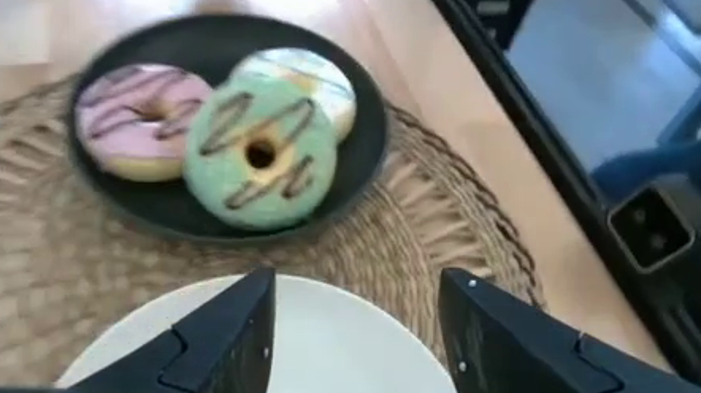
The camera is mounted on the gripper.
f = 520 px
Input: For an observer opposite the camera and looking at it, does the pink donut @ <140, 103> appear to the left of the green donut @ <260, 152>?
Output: no
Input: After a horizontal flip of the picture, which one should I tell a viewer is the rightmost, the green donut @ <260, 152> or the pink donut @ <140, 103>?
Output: the pink donut
